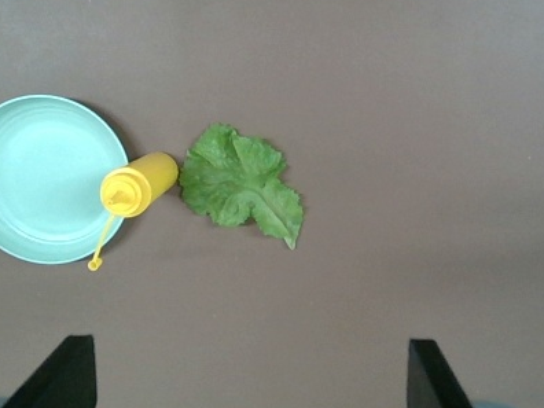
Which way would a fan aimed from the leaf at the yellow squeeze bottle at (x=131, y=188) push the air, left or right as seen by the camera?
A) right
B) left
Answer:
B)
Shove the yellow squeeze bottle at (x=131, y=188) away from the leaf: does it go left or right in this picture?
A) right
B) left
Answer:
B)
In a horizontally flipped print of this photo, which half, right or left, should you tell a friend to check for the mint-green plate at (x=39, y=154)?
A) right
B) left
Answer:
A)
